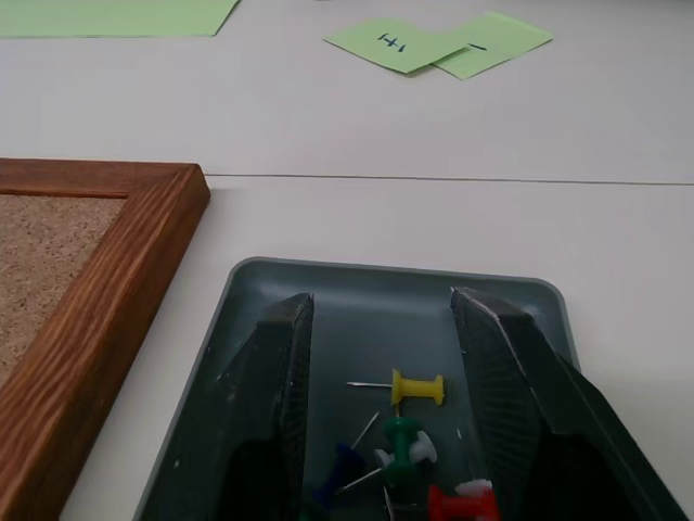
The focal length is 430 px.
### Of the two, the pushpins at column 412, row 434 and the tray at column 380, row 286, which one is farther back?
The tray.

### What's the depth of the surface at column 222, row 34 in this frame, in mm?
~271 millimetres.

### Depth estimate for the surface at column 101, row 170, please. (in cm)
~15.2 centimetres.

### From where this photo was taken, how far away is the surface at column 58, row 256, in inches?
~5.0 inches.

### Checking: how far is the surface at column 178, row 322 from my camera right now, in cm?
~12.7 centimetres.

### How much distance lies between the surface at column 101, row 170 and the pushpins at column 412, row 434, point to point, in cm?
~13.7 centimetres.

